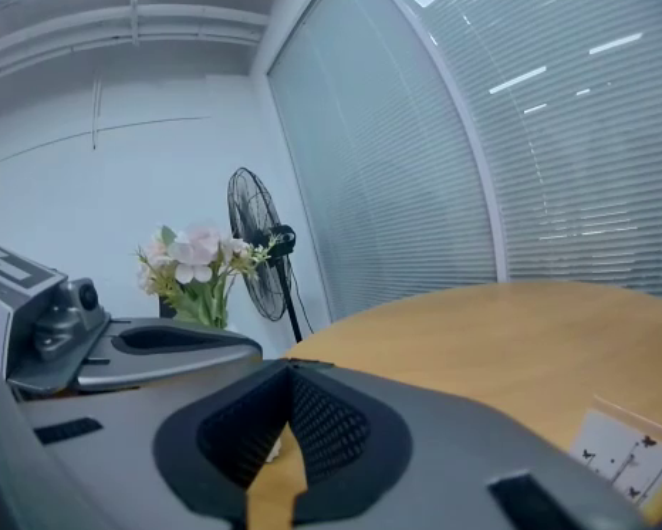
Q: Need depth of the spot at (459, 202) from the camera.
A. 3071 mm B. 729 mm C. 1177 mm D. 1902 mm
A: B
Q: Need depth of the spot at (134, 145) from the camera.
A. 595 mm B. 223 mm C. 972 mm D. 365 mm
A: C
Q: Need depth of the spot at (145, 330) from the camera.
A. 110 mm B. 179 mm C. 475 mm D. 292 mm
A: A
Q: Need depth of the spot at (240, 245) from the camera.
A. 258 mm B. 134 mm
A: A
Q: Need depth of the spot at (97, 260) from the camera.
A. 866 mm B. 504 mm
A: A
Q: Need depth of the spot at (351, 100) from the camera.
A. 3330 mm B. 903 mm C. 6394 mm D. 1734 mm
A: B
